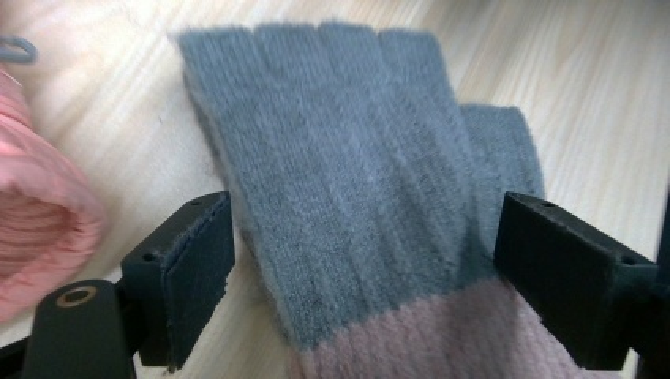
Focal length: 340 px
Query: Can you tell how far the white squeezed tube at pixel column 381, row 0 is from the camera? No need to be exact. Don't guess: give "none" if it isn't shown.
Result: none
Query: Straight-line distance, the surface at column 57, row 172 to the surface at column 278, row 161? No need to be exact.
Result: Roughly 54 millimeters
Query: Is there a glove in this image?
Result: Yes
